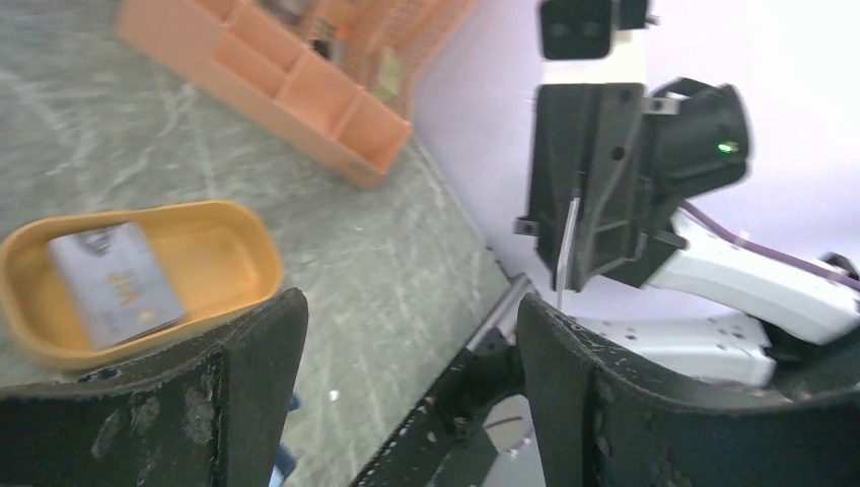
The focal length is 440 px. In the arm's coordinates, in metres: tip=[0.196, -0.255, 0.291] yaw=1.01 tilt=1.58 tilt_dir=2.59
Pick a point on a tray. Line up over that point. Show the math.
Tray: pixel (207, 235)
Going straight down, the gripper lands at: (141, 454)
Offset right in the picture ≈ -0.020 m (measured in the arm's xy plane; from this camera angle, the point appears right of the landing spot)
Offset up in the picture ≈ 0.187 m
Picture right, in the arm's axes = (cos(yaw), sin(yaw)) = (cos(1.01), sin(1.01)) = (0.532, 0.847)
Picture up, in the arm's axes = (-sin(yaw), cos(yaw)) = (-0.847, 0.532)
Move = offset right · picture right + offset up · picture up = -0.020 · (0.532, 0.847) + 0.187 · (-0.847, 0.532) = (-0.169, 0.083) m
New position = tip + move = (0.196, -0.255) + (-0.169, 0.083) = (0.027, -0.172) m
Distance to move = √((-0.169)² + 0.083²) = 0.188 m
Lined up already (within 0.02 m)? 0.188 ≥ 0.02, so no
